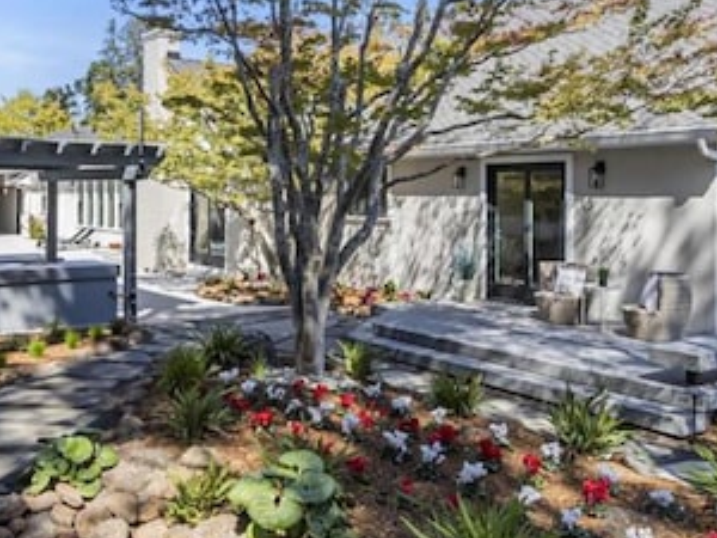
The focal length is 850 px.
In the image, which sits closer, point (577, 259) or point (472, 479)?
point (472, 479)

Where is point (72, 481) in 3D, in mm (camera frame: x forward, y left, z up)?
(6577, 2260, -1682)

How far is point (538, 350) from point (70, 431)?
5290 mm

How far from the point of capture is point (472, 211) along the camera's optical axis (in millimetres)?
14704

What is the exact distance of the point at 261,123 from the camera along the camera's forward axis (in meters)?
9.58

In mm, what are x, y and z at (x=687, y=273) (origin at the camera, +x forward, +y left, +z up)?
(11576, -4351, -79)

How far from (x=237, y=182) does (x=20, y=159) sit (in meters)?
5.41

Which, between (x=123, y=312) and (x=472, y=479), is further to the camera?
(x=123, y=312)

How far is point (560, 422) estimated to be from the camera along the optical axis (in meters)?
7.15

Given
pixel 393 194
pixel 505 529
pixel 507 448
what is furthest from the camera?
pixel 393 194

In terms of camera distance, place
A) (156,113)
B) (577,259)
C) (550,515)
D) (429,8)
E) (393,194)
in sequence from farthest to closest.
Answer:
(156,113) > (393,194) > (577,259) > (429,8) > (550,515)

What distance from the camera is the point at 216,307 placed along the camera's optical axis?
1576cm

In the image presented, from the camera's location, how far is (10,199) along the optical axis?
39545 millimetres

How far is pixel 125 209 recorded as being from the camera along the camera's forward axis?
43.1ft

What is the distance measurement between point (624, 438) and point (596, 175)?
6277 millimetres

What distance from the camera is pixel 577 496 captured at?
243 inches

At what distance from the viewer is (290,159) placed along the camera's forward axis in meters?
9.30

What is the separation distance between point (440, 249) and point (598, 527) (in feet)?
32.4

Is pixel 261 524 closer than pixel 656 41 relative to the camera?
Yes

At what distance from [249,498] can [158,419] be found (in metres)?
2.49

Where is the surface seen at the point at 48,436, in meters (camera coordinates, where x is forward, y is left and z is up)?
(7.52, 2.80, -1.51)

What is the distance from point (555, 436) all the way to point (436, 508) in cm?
198

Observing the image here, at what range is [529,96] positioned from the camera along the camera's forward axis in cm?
974
